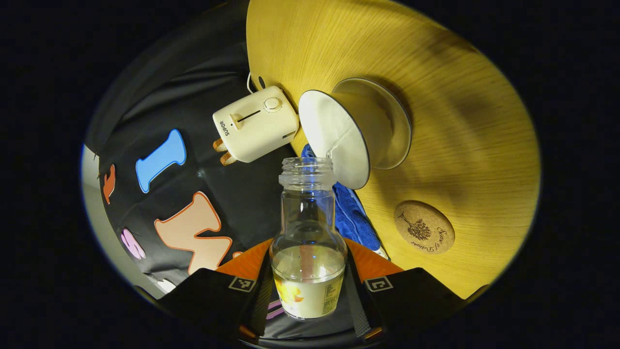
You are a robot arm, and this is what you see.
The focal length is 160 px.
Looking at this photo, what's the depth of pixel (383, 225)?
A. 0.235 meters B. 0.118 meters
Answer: A.
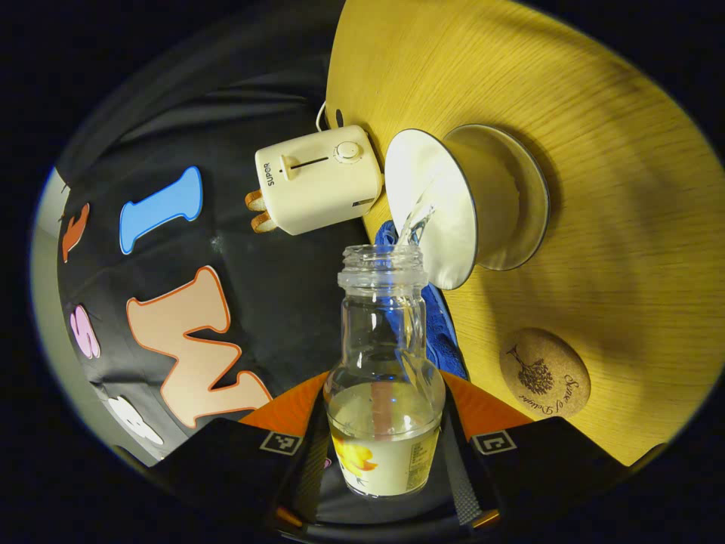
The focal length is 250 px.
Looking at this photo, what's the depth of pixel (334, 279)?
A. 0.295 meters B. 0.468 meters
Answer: B.
